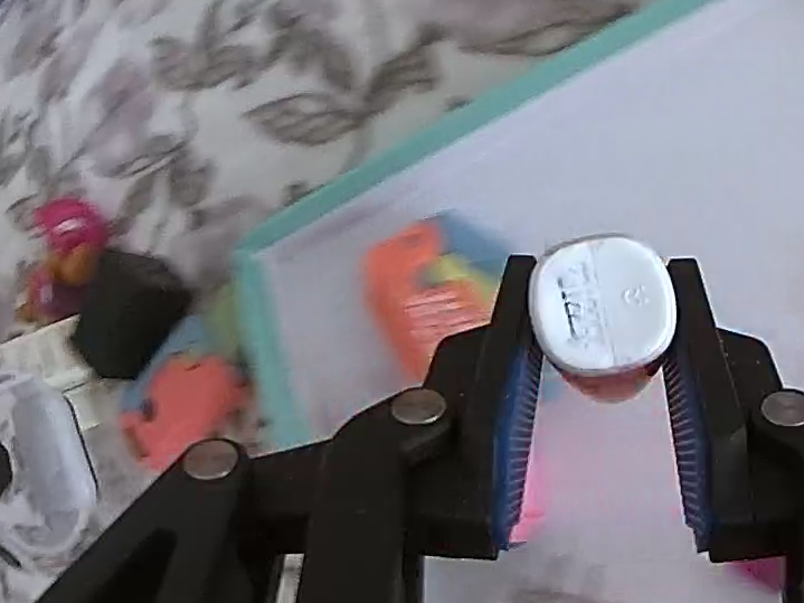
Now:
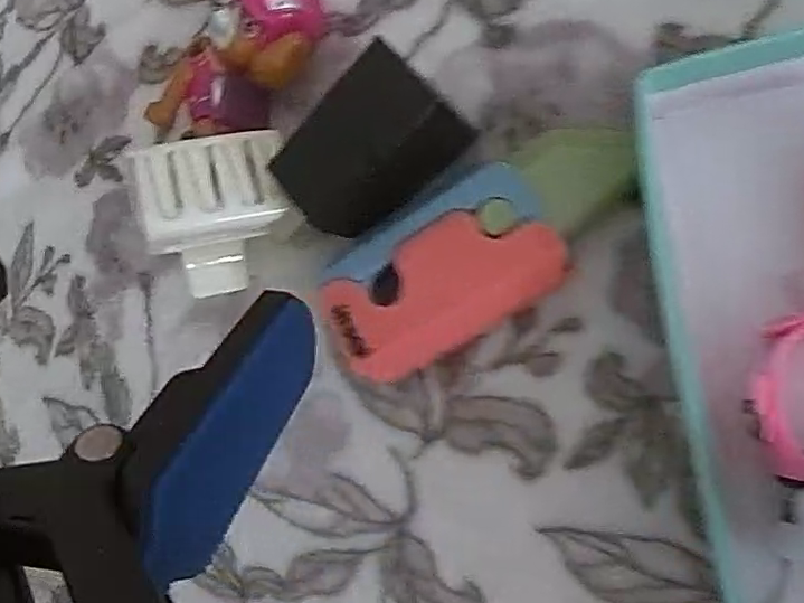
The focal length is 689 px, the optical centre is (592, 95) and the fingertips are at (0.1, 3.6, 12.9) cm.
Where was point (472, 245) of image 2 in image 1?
[181, 377]
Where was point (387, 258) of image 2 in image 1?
[147, 391]
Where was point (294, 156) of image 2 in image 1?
[78, 334]
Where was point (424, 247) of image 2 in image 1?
[162, 381]
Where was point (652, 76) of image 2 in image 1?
[247, 242]
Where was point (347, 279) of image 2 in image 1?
[130, 408]
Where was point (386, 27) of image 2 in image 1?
[136, 226]
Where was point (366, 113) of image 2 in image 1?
[103, 301]
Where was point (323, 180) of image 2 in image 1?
[93, 348]
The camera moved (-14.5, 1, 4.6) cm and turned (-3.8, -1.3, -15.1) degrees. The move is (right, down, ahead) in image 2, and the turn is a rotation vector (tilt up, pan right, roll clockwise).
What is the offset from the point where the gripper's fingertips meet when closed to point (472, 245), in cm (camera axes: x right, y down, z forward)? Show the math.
Same point in image 1: (181, 377)
Lens distortion: too large to triangulate
Depth by eye ≈ 18.3 cm
Right of the camera ≈ -3.3 cm
Down from the camera ≈ 4.1 cm
Offset = (right, down, depth) − fingertips = (-3.3, 4.1, 18.3) − (0.1, 3.6, 12.9) = (-3.4, 0.5, 5.4) cm
Between the fingers? no
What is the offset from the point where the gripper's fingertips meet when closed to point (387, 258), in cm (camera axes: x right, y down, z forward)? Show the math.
Same point in image 1: (147, 391)
Lens distortion: too large to triangulate
Depth by eye ≈ 18.4 cm
Right of the camera ≈ -5.8 cm
Down from the camera ≈ 4.6 cm
Offset = (right, down, depth) − fingertips = (-5.8, 4.6, 18.4) − (0.1, 3.6, 12.9) = (-5.9, 1.0, 5.5) cm
Between the fingers? no
